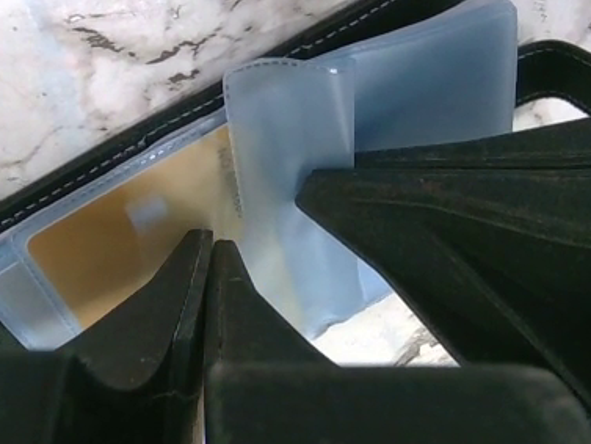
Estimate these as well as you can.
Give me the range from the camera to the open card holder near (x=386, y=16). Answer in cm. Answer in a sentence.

The z-distance from the camera to the open card holder near (x=386, y=16) is 14.7 centimeters.

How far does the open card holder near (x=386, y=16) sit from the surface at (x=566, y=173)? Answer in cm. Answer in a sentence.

The distance of the surface at (x=566, y=173) from the open card holder near (x=386, y=16) is about 5.6 centimeters.

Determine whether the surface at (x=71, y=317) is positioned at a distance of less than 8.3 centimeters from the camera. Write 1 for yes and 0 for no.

0

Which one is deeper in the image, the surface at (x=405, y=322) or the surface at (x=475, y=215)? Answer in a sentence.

Given the surface at (x=475, y=215) and the surface at (x=405, y=322), the farther one from the lens is the surface at (x=405, y=322).

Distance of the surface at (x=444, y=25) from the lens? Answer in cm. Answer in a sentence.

Measured from the camera, the surface at (x=444, y=25) is 14.7 centimeters away.

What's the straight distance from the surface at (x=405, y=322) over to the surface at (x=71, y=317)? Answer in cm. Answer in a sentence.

A string stretched from the surface at (x=405, y=322) to the surface at (x=71, y=317) would measure 13.8 centimeters.

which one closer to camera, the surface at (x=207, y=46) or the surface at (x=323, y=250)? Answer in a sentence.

The surface at (x=207, y=46) and the surface at (x=323, y=250) differ in depth, and the closer of them is the surface at (x=207, y=46).

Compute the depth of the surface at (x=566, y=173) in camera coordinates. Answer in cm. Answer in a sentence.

The camera sees the surface at (x=566, y=173) at a depth of 12.1 centimeters.

